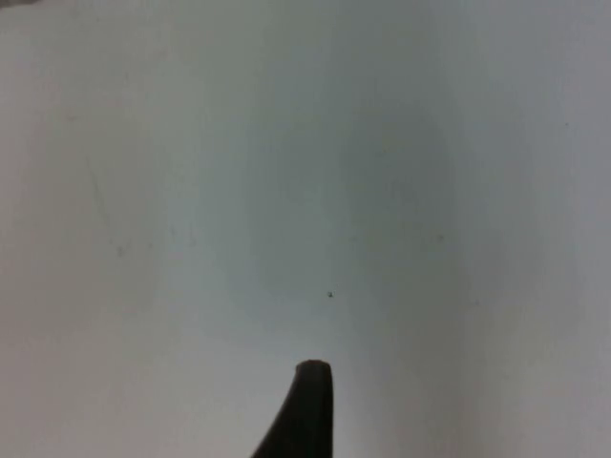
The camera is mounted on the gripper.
How far back from the lens is point 159,343? A rough figure will do.
Answer:
12 in
What depth would a depth sensor at the camera report for point 268,212? A rough figure will do.
Answer:
12 in
what depth is point 529,58 at
A rough figure will do.
Answer:
12 in
How far would I have to move to get from point 458,239 to point 268,212 in a straight line? A rough figure will do.
Answer:
4 in
Please tell me the depth of point 458,239 as seen from the camera. A rough figure will do.
Answer:
12 in
I'd like to know the distance between point 159,343 and point 529,58. A rough figure will do.
Answer:
10 in
